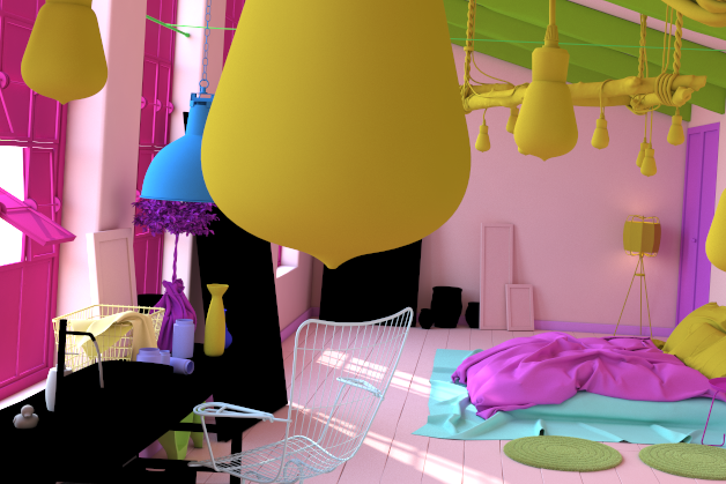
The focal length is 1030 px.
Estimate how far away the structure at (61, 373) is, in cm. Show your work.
Edges: (64, 318), (54, 412)
Physical size ≈ 38.5 cm
Size in pixels = √((64 - 54)² + (412 - 318)²) = 95 px
Distance = focal length · physical size / size in pixels = 1030 · 38.5 / 95 = 417.4 cm
